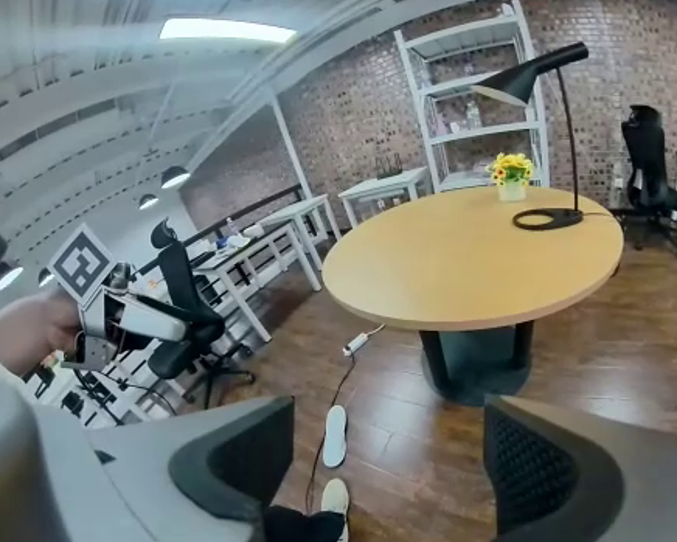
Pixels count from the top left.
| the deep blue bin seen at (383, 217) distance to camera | Not in view. |
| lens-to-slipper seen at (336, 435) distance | 103.1 cm. |
